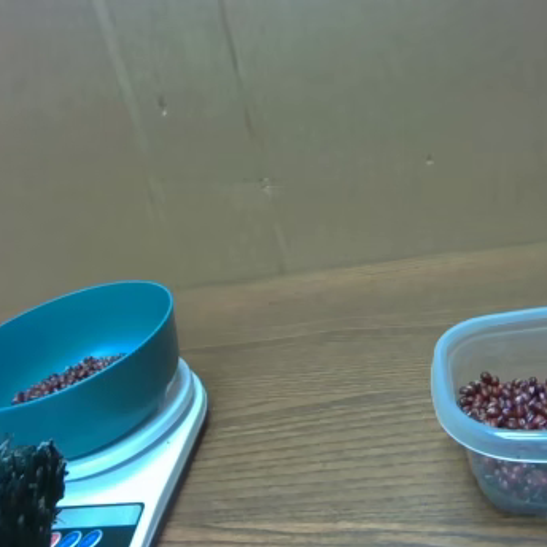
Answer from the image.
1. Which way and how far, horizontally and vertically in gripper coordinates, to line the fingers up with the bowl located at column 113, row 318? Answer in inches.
Aligning the claw with the bowl located at column 113, row 318 in the tool frame takes 7 in to the left and 6 in down.
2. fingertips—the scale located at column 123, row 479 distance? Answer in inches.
The scale located at column 123, row 479 is 12 in away.
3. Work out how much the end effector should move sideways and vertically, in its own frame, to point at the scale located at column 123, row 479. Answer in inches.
The gripper should go 5 in to the left and 7 in down.
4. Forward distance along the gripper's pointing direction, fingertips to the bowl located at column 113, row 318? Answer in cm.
About 32 cm along the axis.
